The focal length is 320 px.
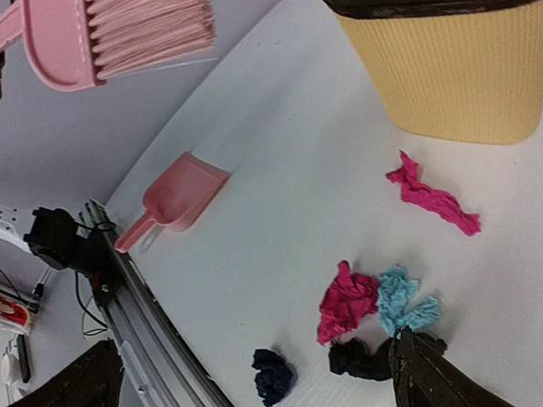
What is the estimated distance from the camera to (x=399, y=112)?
1.053 ft

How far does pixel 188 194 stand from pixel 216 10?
19.16 inches

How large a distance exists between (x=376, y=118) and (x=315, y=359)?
0.955 ft

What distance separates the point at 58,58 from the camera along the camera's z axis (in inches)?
4.83

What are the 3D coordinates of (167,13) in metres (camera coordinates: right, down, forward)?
(-0.041, -0.076, 0.106)

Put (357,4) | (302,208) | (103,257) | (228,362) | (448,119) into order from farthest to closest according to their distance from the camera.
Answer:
(103,257), (302,208), (228,362), (448,119), (357,4)

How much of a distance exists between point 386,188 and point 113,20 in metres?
0.298

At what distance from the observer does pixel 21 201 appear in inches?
21.32

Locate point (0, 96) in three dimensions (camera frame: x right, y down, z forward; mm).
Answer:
(-244, -97, 201)

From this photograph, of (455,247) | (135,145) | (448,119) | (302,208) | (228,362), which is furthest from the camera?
(135,145)

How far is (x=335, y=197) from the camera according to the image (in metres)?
0.357

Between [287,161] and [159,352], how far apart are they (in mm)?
303

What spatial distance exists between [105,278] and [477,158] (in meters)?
0.567

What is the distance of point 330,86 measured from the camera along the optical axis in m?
0.458

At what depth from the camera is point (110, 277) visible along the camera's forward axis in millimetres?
479

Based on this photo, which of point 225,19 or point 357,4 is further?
point 225,19

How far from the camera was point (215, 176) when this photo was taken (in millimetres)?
486

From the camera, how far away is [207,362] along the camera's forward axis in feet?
1.089

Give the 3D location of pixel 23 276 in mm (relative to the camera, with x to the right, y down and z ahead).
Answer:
(-602, 181, 594)

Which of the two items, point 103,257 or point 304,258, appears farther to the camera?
point 103,257

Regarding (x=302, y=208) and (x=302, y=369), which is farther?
(x=302, y=208)

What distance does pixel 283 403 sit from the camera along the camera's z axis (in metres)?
0.267

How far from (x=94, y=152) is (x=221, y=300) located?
1.545ft
